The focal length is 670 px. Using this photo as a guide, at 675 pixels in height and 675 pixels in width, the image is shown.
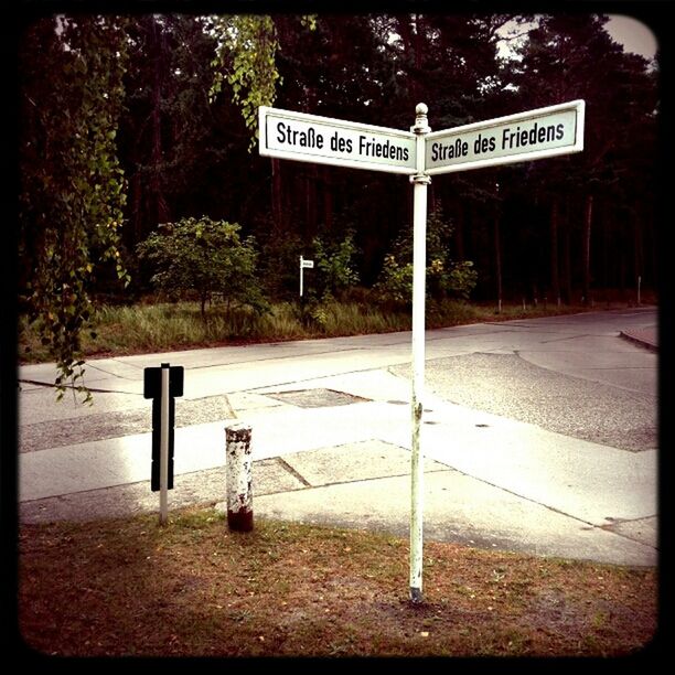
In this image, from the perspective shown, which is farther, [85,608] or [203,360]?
[203,360]

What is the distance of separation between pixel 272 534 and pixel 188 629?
4.38 feet

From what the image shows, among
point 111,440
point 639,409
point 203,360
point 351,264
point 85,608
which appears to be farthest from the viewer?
point 351,264

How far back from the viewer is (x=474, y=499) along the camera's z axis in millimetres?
5695

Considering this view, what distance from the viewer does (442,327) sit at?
21.4 metres

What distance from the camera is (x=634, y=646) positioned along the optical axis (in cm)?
339

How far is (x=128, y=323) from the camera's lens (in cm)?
1692

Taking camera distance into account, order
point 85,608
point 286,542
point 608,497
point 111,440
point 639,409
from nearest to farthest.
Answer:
point 85,608 → point 286,542 → point 608,497 → point 111,440 → point 639,409

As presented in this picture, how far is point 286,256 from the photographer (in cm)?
2027

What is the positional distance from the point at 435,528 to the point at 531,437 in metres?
3.22

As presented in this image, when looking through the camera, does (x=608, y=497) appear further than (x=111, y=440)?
No

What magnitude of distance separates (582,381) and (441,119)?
678 inches

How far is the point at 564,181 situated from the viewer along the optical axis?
107ft

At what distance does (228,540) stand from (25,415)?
18.0 feet

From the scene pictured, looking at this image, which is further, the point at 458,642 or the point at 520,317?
the point at 520,317

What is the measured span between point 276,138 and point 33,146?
3.99ft

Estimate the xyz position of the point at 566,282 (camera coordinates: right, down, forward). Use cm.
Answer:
(1352, -323, 3934)

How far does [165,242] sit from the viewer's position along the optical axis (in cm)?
1755

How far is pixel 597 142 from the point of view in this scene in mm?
34750

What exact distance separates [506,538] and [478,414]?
4.27 m

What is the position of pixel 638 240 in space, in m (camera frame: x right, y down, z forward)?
(22.44, -7.21, 49.72)

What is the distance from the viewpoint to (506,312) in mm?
27844

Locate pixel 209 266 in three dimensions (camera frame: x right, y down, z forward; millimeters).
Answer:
(-3343, -1851, 17328)
